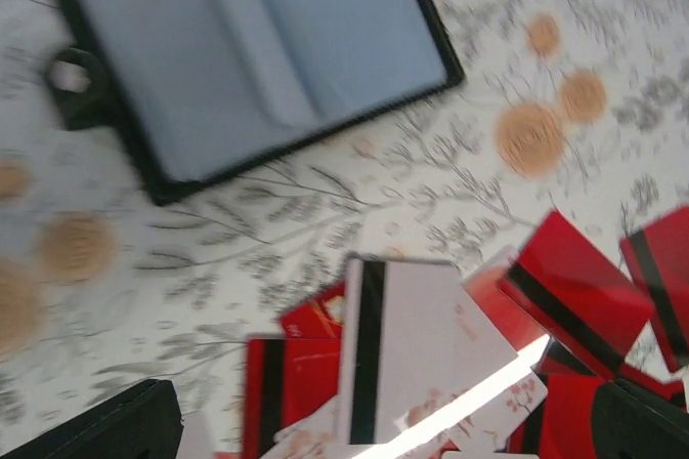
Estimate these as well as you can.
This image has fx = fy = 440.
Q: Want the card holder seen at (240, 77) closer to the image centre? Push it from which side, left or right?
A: Left.
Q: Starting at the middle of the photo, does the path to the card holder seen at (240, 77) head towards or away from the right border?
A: Away from.
